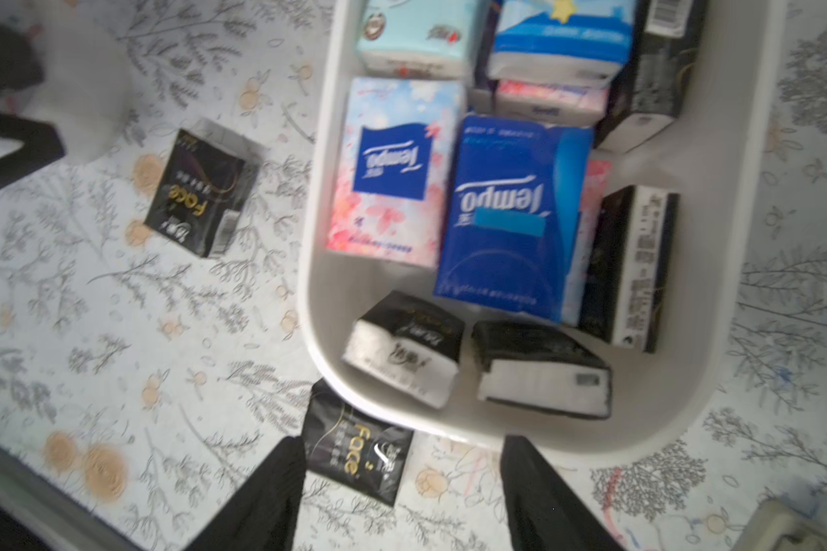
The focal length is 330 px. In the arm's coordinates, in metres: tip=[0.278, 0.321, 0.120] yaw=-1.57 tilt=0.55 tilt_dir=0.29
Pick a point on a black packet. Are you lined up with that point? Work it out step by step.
Black packet: pixel (356, 449)
Going straight down, the gripper lands at: (421, 406)
Error right in the image ≈ -0.040 m
Error up in the image ≈ -0.038 m
Image right, in the arm's axes = (cos(yaw), sin(yaw)) = (cos(-1.57), sin(-1.57)) = (0.001, -1.000)
Image up, in the arm's axes = (-sin(yaw), cos(yaw)) = (1.000, 0.001)
Move = error right × image right + error up × image up = -0.040 × (0.001, -1.000) + (-0.038) × (1.000, 0.001) = (-0.038, 0.040) m
Target = tip + move = (0.278, 0.321) + (-0.038, 0.040) = (0.240, 0.361) m
Distance to move = √((-0.038)² + 0.040²) = 0.055 m
Lined up (within 0.02 m)? 0.055 ≥ 0.02, so no
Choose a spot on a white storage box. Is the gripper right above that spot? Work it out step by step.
White storage box: pixel (700, 160)
Going straight down, the gripper lands at: (421, 406)
Error right in the image ≈ 0.109 m
Error up in the image ≈ 0.093 m
Image right, in the arm's axes = (cos(yaw), sin(yaw)) = (cos(-1.57), sin(-1.57)) = (0.001, -1.000)
Image up, in the arm's axes = (-sin(yaw), cos(yaw)) = (1.000, 0.001)
Move = error right × image right + error up × image up = 0.109 × (0.001, -1.000) + 0.093 × (1.000, 0.001) = (0.093, -0.109) m
Target = tip + move = (0.278, 0.321) + (0.093, -0.109) = (0.371, 0.212) m
Distance to move = √(0.093² + (-0.109)²) = 0.143 m
Lined up (within 0.02 m)? 0.143 ≥ 0.02, so no
